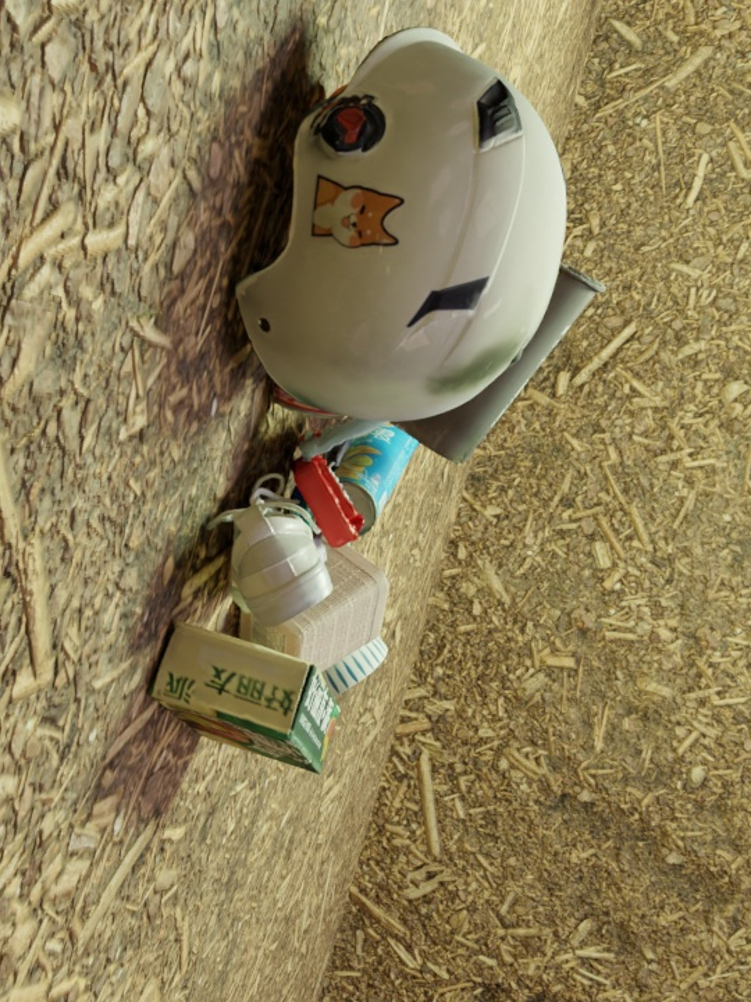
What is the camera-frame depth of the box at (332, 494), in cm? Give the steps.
Opposite edges: (356, 419), (329, 545)
Physical size across the view ≈ 11.1 cm
Size in pixels = sqrt((356 - 329)^2 + (545 - 419)^2) = 129 px
Focal length ≈ 1280 px
Depth = focal length * physical size / size in pixels = 1280 * 11.1 / 129 = 110.1 cm
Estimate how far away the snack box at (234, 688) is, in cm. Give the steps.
Opposite edges: (157, 665), (333, 723)
Physical size across the view ≈ 15.0 cm
Size in pixels = sqrt((333 - 157)^2 + (723 - 665)^2) = 185 px
Depth = focal length * physical size / size in pixels = 1280 * 15.0 / 185 = 103.8 cm
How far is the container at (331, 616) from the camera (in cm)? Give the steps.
Opposite edges: (274, 650), (381, 569)
Physical size across the view ≈ 12.2 cm
Size in pixels = sqrt((381 - 274)^2 + (650 - 569)^2) = 134 px
Depth = focal length * physical size / size in pixels = 1280 * 12.2 / 134 = 116.5 cm
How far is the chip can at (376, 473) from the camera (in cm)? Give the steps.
Opposite edges: (412, 437), (361, 531)
Physical size across the view ≈ 11.8 cm
Size in pixels = sqrt((412 - 361)^2 + (531 - 437)^2) = 107 px
Depth = focal length * physical size / size in pixels = 1280 * 11.8 / 107 = 141.2 cm
